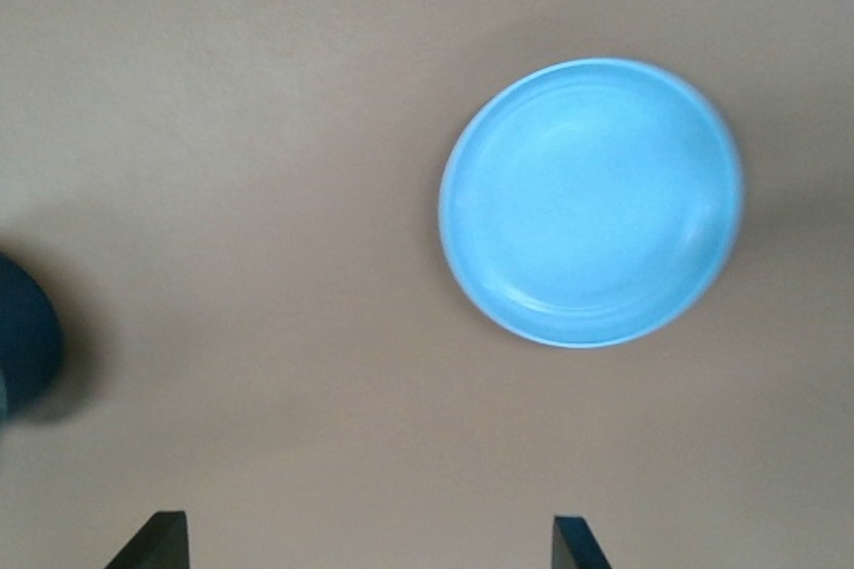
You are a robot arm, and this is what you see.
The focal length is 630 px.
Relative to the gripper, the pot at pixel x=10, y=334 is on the left.
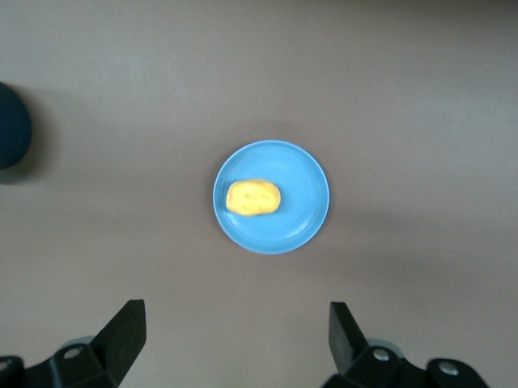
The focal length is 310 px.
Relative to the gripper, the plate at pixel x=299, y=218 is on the right.
